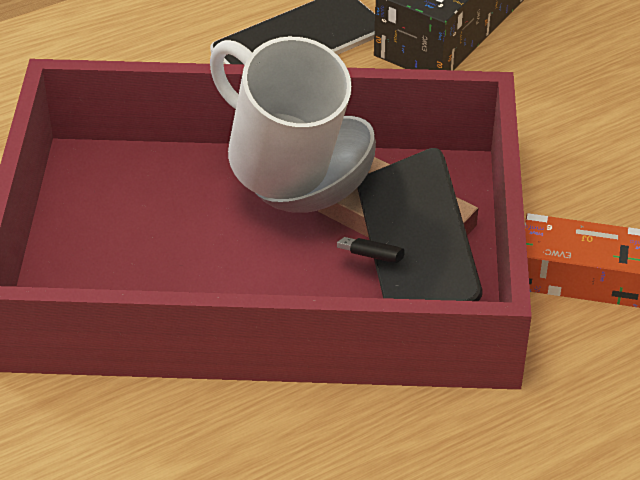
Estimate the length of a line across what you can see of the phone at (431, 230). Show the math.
Physical size ~ 6.0 cm
Opposite edges: (385, 243), (462, 222)
Size in the image = sqrt((462 - 385)**2 + (243 - 222)**2) = 80 px
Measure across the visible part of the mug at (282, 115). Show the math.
Physical size ~ 12.1 cm
Opposite edges: (278, 38), (287, 198)
Size in the image = sqrt((287 - 278)**2 + (198 - 38)**2) = 160 px
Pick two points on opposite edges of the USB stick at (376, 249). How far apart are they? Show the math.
Physical size ~ 5.0 cm
Opposite edges: (338, 241), (403, 256)
Size in the image = sqrt((403 - 338)**2 + (256 - 241)**2) = 67 px
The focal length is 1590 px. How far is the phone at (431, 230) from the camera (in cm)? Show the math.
Depth = focal length * physical size / size in the image = 1590 * 6.0 / 80 = 119.2 cm
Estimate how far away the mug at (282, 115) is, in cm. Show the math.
Depth = focal length * physical size / size in the image = 1590 * 12.1 / 160 = 120.2 cm
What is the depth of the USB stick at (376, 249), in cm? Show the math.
Depth = focal length * physical size / size in the image = 1590 * 5.0 / 67 = 118.7 cm
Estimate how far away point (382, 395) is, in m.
1.101
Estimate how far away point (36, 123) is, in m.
1.223
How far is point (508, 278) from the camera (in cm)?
109.4
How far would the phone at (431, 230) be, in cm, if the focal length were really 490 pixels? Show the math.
Depth = focal length * physical size / size in the image = 490 * 6.0 / 80 = 36.8 cm
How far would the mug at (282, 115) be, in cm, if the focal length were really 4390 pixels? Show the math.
Depth = focal length * physical size / size in the image = 4390 * 12.1 / 160 = 332.0 cm
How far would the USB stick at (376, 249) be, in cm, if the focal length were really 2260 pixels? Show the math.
Depth = focal length * physical size / size in the image = 2260 * 5.0 / 67 = 168.7 cm
